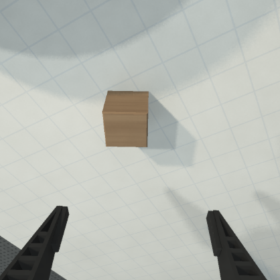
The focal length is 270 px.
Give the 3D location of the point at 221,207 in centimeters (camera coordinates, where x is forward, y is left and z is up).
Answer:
(22.0, -6.7, -5.6)

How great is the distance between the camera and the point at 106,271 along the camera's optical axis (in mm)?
297

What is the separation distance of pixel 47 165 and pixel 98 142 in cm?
4.4

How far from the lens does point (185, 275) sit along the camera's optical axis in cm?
29.9

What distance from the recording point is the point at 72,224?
0.243 metres

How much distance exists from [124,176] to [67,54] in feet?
0.318

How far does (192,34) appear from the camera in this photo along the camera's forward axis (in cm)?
13.3

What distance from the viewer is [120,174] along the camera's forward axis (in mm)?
200

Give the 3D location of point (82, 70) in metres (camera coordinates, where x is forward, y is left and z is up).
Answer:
(0.147, 0.032, 0.039)

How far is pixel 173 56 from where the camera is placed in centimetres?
14.1

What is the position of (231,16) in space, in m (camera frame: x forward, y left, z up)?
(0.127, -0.044, 0.060)

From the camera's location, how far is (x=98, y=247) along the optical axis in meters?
0.266

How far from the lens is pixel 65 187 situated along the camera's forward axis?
0.211 metres

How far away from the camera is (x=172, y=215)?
22.9 centimetres

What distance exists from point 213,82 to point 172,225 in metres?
0.142
